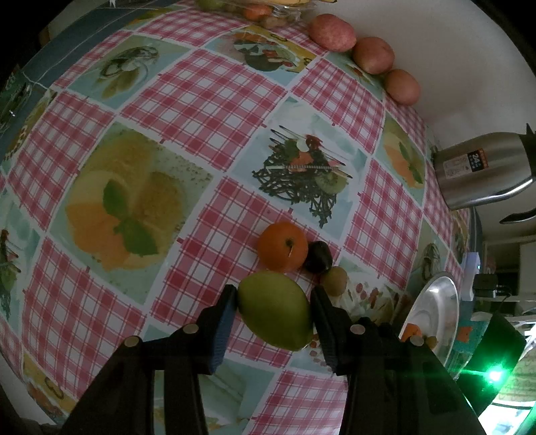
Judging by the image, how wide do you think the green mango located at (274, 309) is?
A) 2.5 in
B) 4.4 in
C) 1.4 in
C) 1.4 in

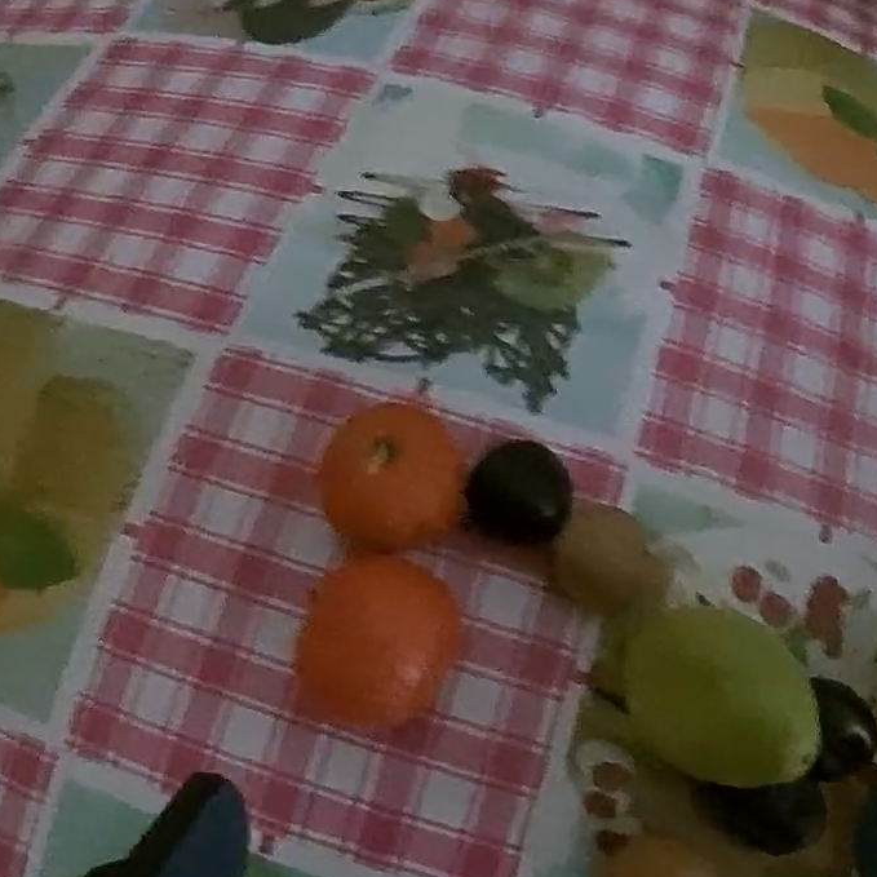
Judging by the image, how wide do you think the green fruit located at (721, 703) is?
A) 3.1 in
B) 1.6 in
B) 1.6 in

